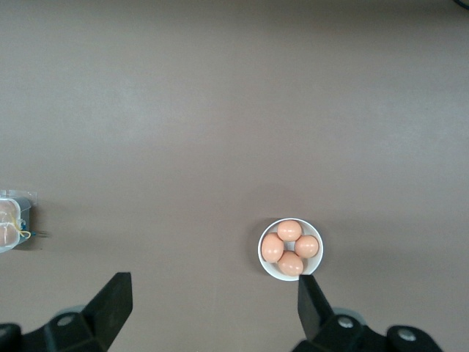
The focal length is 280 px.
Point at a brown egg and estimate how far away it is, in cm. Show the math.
Location: (272, 245)
Edges: (272, 233), (272, 262)
Span in the image = 262 − 233 = 29 px
Real span ≈ 5.1 cm
Depth = focal length × real span / span in the image = 280 × 5.1 / 29 = 49.2 cm
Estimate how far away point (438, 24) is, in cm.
52.1
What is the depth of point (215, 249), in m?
0.571
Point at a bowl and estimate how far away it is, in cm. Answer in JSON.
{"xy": [311, 263], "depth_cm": 52.9}
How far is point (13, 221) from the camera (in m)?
0.542
